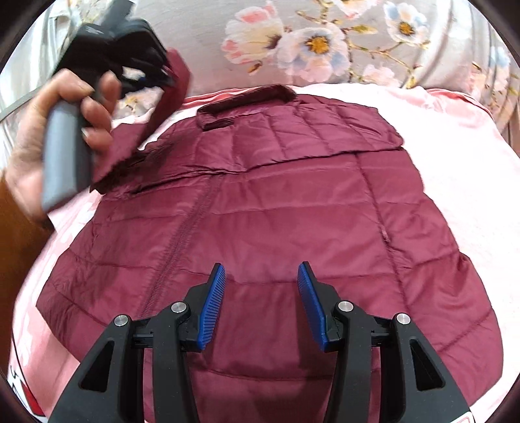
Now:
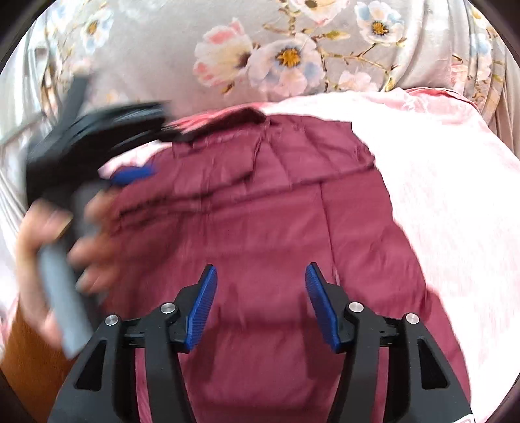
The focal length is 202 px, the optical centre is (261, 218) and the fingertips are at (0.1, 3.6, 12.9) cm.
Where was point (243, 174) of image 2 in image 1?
[278, 141]
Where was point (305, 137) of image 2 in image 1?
[338, 115]
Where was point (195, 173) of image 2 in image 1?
[225, 140]
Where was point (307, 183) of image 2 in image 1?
[344, 153]
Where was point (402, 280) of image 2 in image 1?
[440, 244]
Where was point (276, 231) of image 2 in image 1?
[321, 190]
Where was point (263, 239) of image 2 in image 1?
[309, 197]
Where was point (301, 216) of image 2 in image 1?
[344, 180]
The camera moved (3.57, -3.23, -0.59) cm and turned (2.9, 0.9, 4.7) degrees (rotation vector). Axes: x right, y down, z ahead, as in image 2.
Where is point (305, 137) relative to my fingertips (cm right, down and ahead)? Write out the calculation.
Same point in image 1: (338, 115)
Lens distortion: too large to triangulate
Depth by eye ≈ 29.2 cm
Right of the camera ≈ 7.0 cm
Down from the camera ≈ -12.7 cm
Offset = (right, down, depth) − fingertips = (7.0, -12.7, 29.2) − (0.1, 3.6, 12.9) = (6.9, -16.3, 16.3) cm
Between the fingers? no
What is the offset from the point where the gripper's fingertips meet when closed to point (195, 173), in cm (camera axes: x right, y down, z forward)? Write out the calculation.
Same point in image 1: (225, 140)
Lens distortion: small
With the camera's turn undone = (225, 140) rotated by (-2.9, -0.9, -4.7) degrees = (217, 155)
Parallax in x = 217 − 195 = 22 px
Pixels from centre = 217 − 261 = -44 px
Depth = (focal length × move right − pixels from centre × move ahead) / parallax = (202 × 3.57 − (-44) × (-0.59)) / 22 = (721.14 − 25.96) / 22 = 695.18 / 22 = 31.6 cm
Right of the camera ≈ -10.9 cm
Down from the camera ≈ -7.4 cm
Offset = (right, down, depth) − fingertips = (-10.9, -7.4, 31.6) − (0.1, 3.6, 12.9) = (-11.0, -11.0, 18.7) cm
Between the fingers? no
